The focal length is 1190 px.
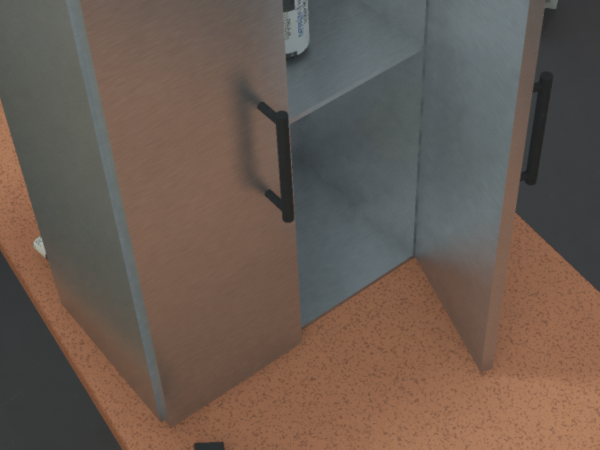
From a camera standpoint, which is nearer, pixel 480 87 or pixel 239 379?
pixel 480 87

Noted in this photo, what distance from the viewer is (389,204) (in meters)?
1.351

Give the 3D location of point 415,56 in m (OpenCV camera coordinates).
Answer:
(0.113, -0.164, 1.160)

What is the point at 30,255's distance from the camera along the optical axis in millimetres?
1397

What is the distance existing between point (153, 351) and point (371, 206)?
37.1cm

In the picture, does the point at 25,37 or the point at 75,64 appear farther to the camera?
the point at 25,37

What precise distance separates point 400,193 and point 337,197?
0.435 ft

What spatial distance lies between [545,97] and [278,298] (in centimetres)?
35.1

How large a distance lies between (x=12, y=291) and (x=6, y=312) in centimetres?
5.5

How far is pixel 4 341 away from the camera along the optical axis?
7.540 ft

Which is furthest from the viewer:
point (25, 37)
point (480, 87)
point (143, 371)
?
point (143, 371)

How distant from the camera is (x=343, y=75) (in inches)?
43.85

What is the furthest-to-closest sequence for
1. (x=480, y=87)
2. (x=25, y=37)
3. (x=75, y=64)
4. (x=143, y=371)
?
(x=143, y=371) → (x=480, y=87) → (x=25, y=37) → (x=75, y=64)

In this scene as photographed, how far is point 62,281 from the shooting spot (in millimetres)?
1286

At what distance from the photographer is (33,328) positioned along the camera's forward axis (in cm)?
231.8

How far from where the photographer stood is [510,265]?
136.0 centimetres

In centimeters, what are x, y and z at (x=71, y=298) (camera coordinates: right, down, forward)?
(-24.9, 8.0, 128.8)

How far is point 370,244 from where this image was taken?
138.2cm

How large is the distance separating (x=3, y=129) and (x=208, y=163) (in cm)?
62.1

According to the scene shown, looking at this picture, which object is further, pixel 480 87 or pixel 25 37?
pixel 480 87

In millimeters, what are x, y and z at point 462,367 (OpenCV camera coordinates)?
(173, 152, 1268)

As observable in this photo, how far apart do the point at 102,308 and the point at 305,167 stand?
0.378 meters

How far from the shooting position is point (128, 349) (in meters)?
1.192
